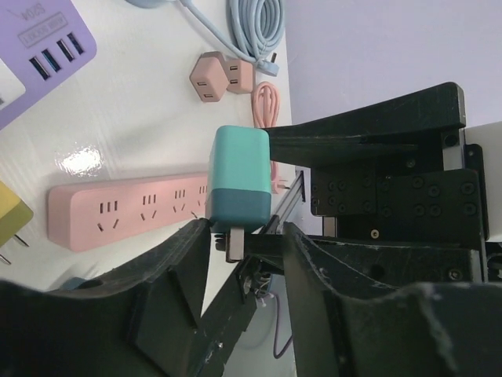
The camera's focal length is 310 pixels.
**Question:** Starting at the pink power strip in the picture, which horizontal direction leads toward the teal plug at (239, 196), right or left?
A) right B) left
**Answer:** A)

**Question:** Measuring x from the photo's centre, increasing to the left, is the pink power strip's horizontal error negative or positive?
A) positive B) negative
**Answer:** A)

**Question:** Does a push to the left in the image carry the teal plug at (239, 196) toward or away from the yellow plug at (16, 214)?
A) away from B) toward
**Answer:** B)

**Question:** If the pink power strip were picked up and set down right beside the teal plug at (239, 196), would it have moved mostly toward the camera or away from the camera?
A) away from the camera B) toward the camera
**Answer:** B)

